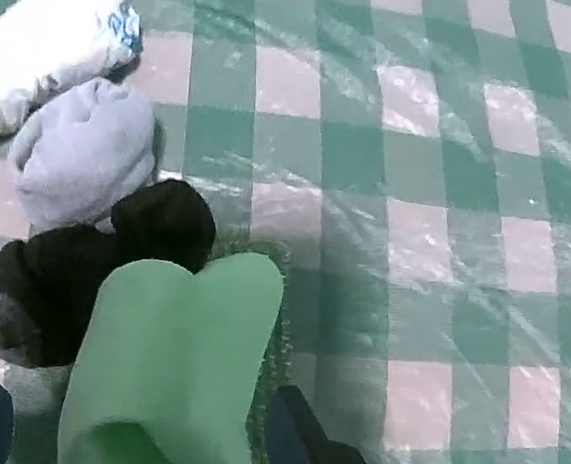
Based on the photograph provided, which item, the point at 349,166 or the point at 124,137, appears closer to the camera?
the point at 124,137

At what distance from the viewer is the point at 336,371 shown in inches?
7.71

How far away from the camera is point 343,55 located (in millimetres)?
242

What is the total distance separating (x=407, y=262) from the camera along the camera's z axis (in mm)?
217

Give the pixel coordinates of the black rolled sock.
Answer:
(94, 270)

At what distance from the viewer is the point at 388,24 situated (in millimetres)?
250

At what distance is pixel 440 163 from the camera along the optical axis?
0.235 m

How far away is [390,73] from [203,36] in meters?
0.091

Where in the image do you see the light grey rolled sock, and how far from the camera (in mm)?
(89, 151), 159 mm

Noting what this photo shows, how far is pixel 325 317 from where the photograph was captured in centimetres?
20.3

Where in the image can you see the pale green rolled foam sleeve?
(170, 396)

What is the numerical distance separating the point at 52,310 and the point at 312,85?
0.501ft

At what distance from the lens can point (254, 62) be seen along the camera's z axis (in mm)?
233

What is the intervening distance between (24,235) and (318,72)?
150mm

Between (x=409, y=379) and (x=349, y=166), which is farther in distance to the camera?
(x=349, y=166)

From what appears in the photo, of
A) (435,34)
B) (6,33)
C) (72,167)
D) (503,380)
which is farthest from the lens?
(435,34)

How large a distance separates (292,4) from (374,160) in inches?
3.43

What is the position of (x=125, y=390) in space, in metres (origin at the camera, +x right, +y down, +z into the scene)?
(-0.036, 0.037, 0.113)

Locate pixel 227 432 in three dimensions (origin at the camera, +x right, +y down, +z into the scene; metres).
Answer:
(-0.013, 0.052, 0.128)

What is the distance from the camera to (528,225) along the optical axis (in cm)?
23.3
